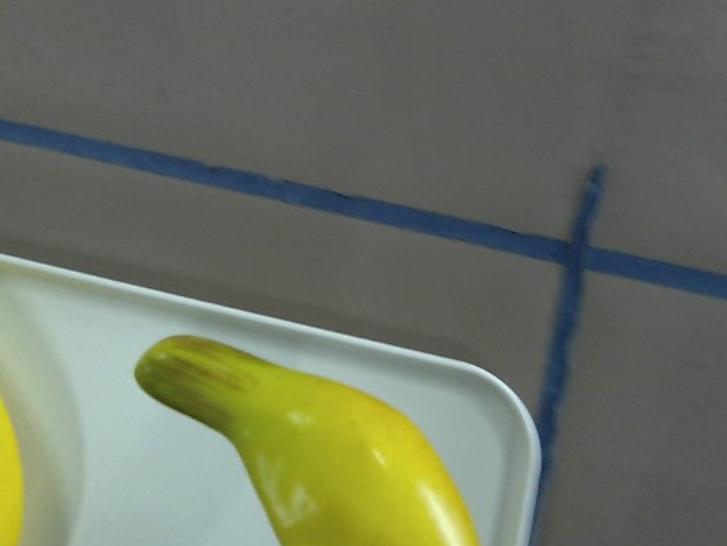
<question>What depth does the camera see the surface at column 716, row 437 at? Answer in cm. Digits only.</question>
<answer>26.0</answer>
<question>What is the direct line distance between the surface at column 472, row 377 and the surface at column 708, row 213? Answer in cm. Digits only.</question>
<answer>12.0</answer>
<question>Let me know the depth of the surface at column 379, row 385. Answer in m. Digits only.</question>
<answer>0.275</answer>
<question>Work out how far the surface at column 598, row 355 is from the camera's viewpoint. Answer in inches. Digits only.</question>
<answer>10.5</answer>
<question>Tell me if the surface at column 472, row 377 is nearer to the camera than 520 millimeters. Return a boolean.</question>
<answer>true</answer>
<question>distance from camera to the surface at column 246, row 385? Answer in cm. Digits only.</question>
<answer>11.2</answer>
